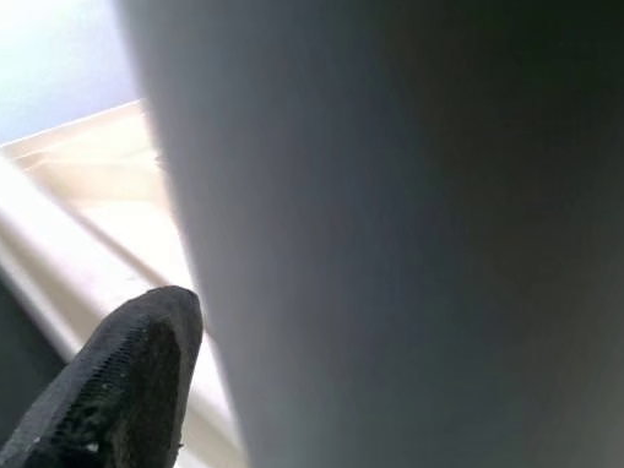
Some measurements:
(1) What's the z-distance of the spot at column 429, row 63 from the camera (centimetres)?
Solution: about 7 cm
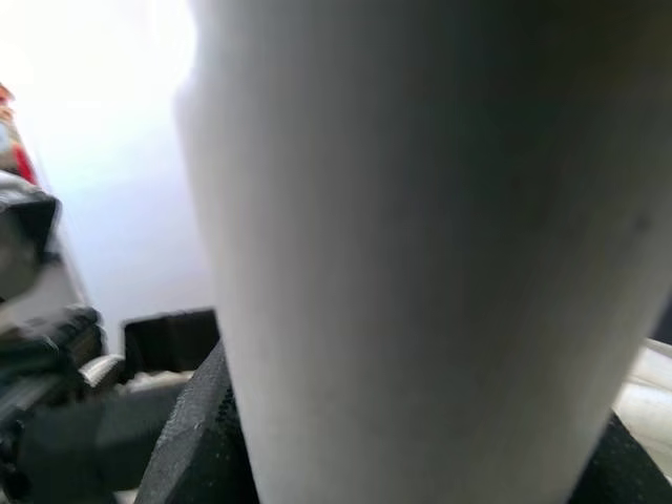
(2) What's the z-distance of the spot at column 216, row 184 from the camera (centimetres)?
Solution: about 5 cm
